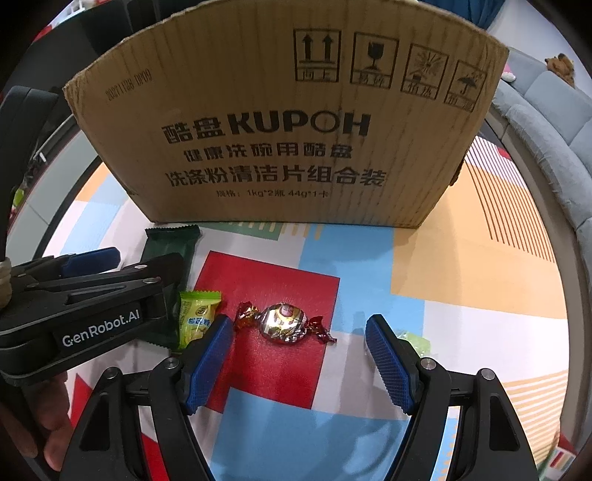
Depth of the surface at x=288, y=308 from the viewer, in inches?
About 4.9 in.
What's the depth of the surface at x=207, y=406 in this frame, in inches?
About 4.3 in.
Okay, the surface at x=280, y=413 versus the surface at x=241, y=293: which one's closer to the camera?
The surface at x=280, y=413.
Would you say the surface at x=293, y=136 lies more than 1.8 in from where the camera is?
Yep.
Distance of the surface at x=321, y=129 from the lens, in inches?
About 3.7 in.
How much distance separates the camera from the surface at x=219, y=145, in inches?
About 4.1 in.
Please compute the straight-line distance between the surface at x=219, y=145 and the surface at x=321, y=129. [inches]
About 2.1 in.
